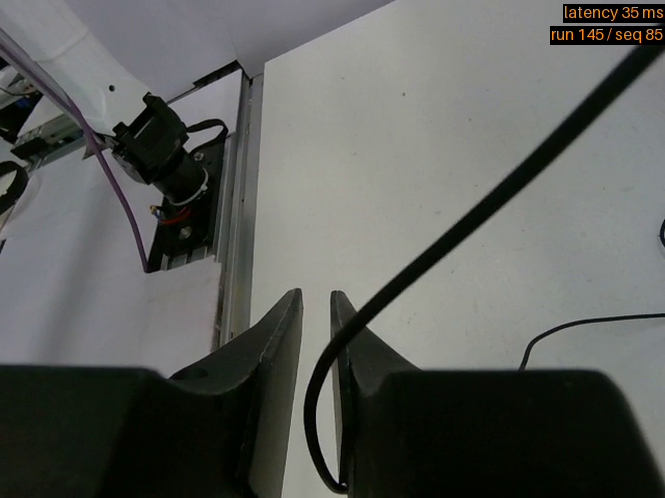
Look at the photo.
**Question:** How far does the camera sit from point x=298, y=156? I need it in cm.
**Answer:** 52.4 centimeters

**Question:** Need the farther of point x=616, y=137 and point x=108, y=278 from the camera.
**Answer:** Point x=108, y=278

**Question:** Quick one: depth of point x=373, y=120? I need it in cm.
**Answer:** 50.3 centimeters

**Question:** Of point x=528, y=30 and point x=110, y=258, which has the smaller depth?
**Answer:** Point x=528, y=30

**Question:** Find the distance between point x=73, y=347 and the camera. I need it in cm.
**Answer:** 49.9 centimeters

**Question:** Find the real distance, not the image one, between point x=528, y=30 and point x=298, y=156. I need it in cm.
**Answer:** 31.3 centimeters

